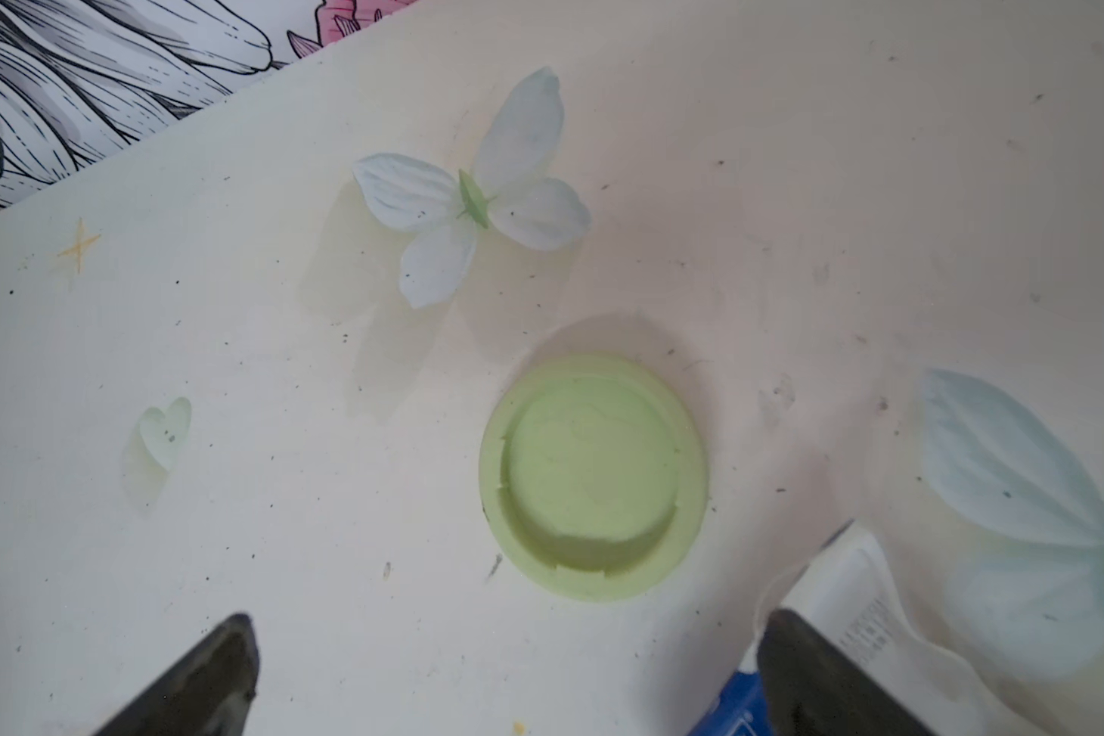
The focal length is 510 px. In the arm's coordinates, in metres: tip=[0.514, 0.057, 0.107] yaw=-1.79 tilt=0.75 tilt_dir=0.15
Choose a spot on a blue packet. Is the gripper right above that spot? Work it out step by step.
Blue packet: at (722, 734)
Where the gripper would land: (592, 557)
Error right in the picture ~ 0.038 m
Error up in the picture ~ -0.038 m
Picture right, in the arm's axes = (cos(yaw), sin(yaw)) = (cos(-1.79), sin(-1.79)) = (-0.217, -0.976)
Picture up, in the arm's axes = (-sin(yaw), cos(yaw)) = (0.976, -0.217)
Move = error right * picture right + error up * picture up = 0.038 * (-0.217, -0.976) + (-0.038) * (0.976, -0.217) = (-0.045, -0.029) m
Goal = tip + move = (0.514, 0.057) + (-0.045, -0.029) = (0.469, 0.028) m
Length of the move = sqrt((-0.045)**2 + (-0.029)**2) = 0.054 m
Lined up (within 0.02 m)? 0.054 >= 0.02, so no
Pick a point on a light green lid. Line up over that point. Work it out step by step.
Light green lid: at (593, 476)
Where the gripper would land: (592, 557)
Error right in the picture ~ 0.001 m
Error up in the picture ~ 0.027 m
Picture right, in the arm's axes = (cos(yaw), sin(yaw)) = (cos(-1.79), sin(-1.79)) = (-0.217, -0.976)
Picture up, in the arm's axes = (-sin(yaw), cos(yaw)) = (0.976, -0.217)
Move = error right * picture right + error up * picture up = 0.001 * (-0.217, -0.976) + 0.027 * (0.976, -0.217) = (0.026, -0.007) m
Goal = tip + move = (0.514, 0.057) + (0.026, -0.007) = (0.540, 0.050) m
Length of the move = sqrt(0.026**2 + (-0.007)**2) = 0.027 m
Lined up before moving (within 0.02 m)? 0.027 >= 0.02, so no
